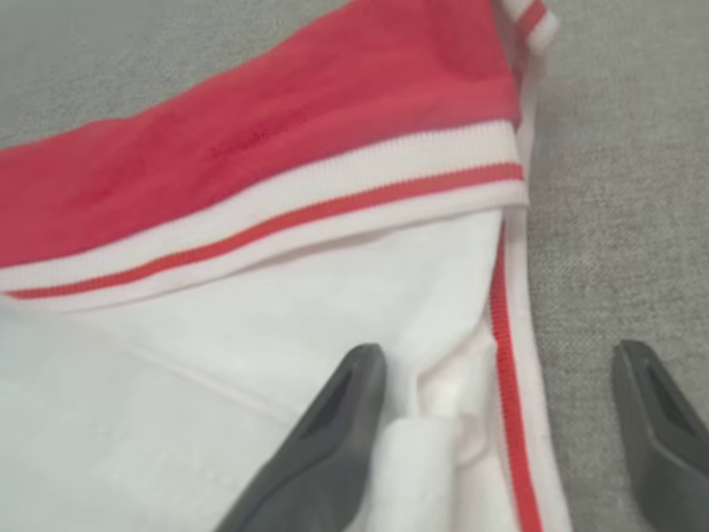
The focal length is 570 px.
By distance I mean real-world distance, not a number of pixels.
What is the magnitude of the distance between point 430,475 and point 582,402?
0.094 feet

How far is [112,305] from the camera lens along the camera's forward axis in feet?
0.43

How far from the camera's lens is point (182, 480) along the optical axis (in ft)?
0.33

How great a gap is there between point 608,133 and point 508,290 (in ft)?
0.16

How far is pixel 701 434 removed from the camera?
70 mm

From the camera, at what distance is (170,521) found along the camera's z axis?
9.5 cm

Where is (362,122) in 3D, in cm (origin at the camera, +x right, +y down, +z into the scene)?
(0.2, -2.8, 11.8)

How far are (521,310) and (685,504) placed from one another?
45mm

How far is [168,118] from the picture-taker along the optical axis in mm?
146

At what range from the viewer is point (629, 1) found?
15.1 centimetres

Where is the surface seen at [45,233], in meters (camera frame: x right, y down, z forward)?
(-0.067, -0.007, 0.145)

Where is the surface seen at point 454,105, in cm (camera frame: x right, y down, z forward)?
(1.9, -3.1, 11.1)

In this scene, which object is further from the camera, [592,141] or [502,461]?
[592,141]

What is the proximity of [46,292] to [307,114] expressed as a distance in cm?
6.8

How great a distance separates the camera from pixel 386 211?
111 mm

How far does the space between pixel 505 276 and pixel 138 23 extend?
23.4cm

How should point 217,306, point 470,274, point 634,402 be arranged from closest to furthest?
point 634,402
point 470,274
point 217,306

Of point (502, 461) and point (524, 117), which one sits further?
point (524, 117)

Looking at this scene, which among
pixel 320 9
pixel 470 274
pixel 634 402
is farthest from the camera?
pixel 320 9

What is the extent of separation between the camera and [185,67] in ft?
0.72

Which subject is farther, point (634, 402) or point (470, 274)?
point (470, 274)

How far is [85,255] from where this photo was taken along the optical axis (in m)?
0.14

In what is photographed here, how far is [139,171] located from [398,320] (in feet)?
0.24
